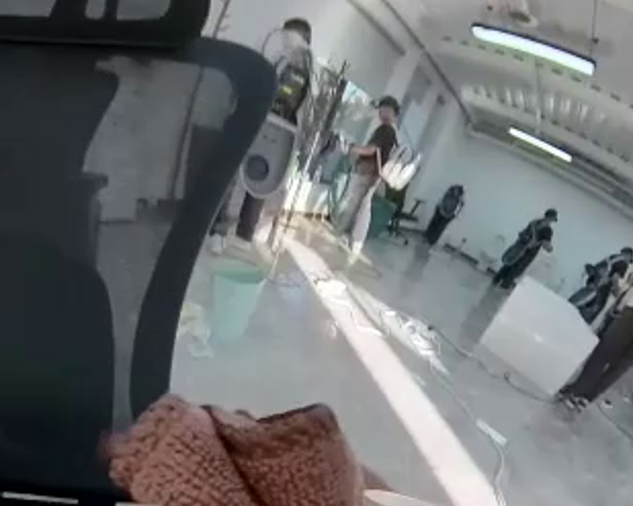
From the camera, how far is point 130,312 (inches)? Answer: About 10.7 inches.
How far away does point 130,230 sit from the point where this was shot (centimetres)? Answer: About 27.8 centimetres.
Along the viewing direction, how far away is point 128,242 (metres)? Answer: About 0.277 metres.
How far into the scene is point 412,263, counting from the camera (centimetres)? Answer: About 392.3 centimetres.
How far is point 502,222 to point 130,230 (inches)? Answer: About 218.9 inches.
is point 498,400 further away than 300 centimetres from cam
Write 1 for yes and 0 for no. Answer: 0
